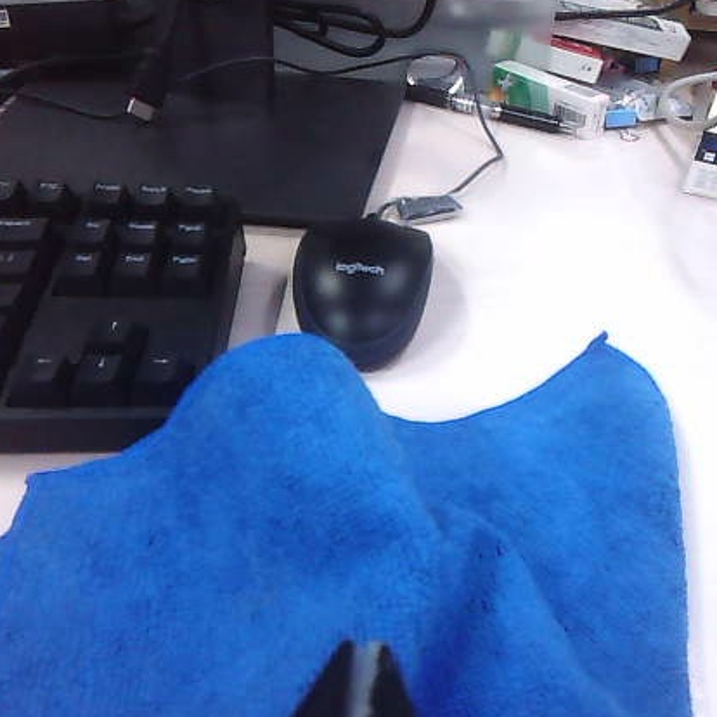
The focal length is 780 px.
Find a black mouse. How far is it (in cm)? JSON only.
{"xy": [362, 271], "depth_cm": 33.1}
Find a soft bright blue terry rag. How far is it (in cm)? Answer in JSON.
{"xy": [167, 596], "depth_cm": 20.0}
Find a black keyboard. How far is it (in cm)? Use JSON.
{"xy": [47, 317], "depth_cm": 29.4}
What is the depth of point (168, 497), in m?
0.217
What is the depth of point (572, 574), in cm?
24.1
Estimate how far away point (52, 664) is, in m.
0.190
